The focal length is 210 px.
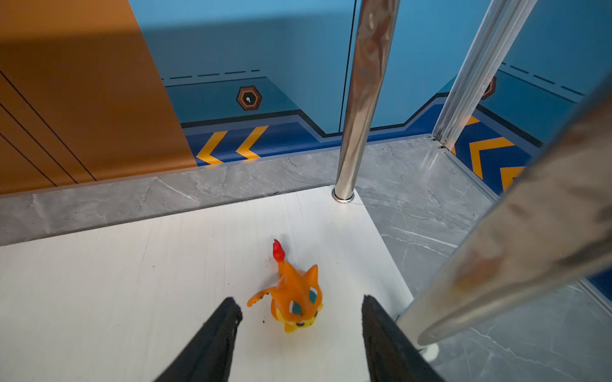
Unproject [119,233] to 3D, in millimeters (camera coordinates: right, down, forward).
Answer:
(-216, 55, 259)

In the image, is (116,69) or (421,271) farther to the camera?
(116,69)

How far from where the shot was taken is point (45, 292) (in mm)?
215

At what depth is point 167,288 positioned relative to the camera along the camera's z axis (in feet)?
0.709

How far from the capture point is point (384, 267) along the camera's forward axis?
0.227 metres

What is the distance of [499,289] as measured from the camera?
3.73 inches

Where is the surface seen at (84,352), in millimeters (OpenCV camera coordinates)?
(-181, 134, 181)

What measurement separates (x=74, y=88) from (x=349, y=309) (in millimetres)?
491

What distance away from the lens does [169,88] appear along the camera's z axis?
1.188 feet

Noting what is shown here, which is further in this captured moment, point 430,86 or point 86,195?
point 430,86

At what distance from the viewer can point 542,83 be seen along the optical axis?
13.86 inches

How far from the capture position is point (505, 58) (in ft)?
1.308

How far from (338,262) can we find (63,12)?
1.499ft

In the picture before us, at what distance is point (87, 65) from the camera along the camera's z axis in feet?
1.050

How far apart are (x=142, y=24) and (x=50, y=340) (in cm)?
35.9

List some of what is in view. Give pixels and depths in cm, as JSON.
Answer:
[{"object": "orange animal figurine", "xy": [295, 298], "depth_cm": 15.3}]

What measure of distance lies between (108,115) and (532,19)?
2.392ft

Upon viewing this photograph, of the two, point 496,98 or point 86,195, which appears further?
point 496,98
